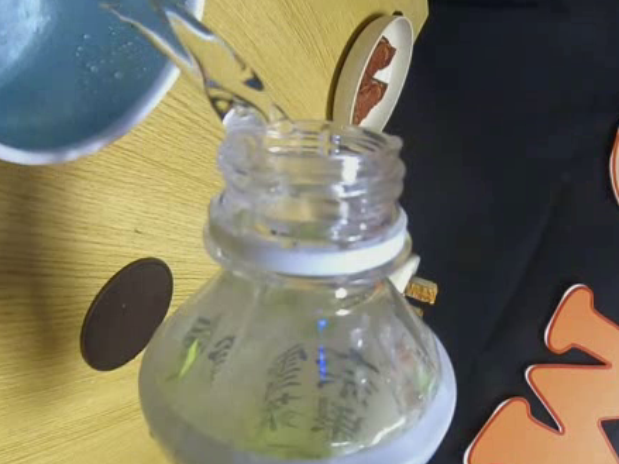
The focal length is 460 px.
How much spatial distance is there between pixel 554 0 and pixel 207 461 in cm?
108.5

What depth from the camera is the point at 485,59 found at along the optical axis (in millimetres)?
771

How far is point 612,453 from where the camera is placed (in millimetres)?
564

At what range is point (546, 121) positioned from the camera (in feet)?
2.356

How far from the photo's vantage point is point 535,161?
2.319 ft

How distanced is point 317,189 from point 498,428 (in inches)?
28.28

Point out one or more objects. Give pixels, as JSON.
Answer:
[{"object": "clear plastic bottle", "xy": [298, 367]}, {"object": "round coaster", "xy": [374, 71]}, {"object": "dark round disc", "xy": [126, 315]}, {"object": "white cup", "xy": [38, 21]}]

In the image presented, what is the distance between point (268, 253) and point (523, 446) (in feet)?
2.433

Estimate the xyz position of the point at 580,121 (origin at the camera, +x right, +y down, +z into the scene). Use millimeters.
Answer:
(476, -243, 703)

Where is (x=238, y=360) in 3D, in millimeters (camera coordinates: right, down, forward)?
(-12, 25, 75)

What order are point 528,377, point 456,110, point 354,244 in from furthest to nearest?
point 456,110
point 528,377
point 354,244

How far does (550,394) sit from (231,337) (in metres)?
0.713

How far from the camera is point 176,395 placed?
0.075 m

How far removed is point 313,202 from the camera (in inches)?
2.74

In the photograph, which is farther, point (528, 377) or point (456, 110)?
point (456, 110)

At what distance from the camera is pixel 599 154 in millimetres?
682

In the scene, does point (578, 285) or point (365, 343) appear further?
point (578, 285)

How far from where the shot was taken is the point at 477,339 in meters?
0.660
